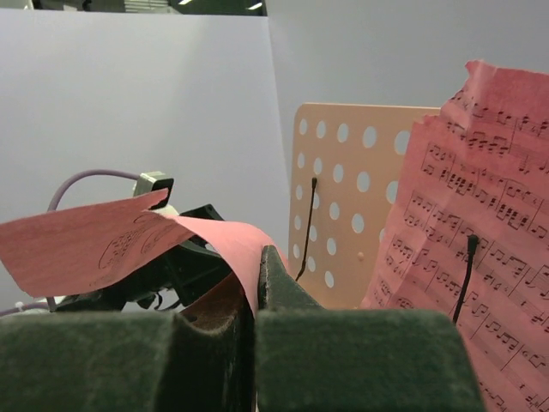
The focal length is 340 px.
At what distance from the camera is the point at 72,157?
2.372ft

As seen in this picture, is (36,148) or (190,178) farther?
(190,178)

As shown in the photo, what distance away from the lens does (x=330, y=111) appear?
35.6 cm

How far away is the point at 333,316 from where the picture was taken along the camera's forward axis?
3.4 centimetres

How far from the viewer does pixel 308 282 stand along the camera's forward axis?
44.2cm

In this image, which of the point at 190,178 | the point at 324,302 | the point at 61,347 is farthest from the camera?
the point at 190,178

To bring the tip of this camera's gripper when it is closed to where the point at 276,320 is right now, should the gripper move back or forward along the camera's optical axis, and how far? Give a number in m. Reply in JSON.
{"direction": "back", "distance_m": 0.116}

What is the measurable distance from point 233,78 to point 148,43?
0.21 meters

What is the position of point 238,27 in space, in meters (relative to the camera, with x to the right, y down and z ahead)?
(-0.093, -0.443, 0.815)

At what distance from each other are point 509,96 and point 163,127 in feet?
2.50

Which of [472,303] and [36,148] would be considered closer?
[472,303]

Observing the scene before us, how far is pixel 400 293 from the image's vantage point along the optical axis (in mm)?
275

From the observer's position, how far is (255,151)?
0.95 m

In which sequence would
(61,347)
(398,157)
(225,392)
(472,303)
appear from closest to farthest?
(61,347), (225,392), (472,303), (398,157)

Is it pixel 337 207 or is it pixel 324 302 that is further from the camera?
pixel 324 302

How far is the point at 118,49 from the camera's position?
28.03 inches

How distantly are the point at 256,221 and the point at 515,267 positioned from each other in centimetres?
88.0

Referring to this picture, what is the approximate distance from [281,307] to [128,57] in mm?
802

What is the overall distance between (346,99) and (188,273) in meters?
0.49

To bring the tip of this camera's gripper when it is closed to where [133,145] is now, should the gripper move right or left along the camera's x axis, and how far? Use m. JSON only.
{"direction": "left", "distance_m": 0.330}

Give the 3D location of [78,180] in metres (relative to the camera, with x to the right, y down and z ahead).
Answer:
(-0.440, -0.061, 0.737)

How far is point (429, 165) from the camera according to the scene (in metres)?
0.24

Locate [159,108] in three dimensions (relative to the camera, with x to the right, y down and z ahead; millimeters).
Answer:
(-276, -235, 787)

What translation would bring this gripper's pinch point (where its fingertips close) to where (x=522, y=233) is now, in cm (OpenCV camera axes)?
(14.7, -0.5, 4.1)

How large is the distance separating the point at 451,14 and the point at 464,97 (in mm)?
345

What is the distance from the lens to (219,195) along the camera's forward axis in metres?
0.95

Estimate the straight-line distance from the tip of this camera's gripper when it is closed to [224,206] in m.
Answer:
0.83
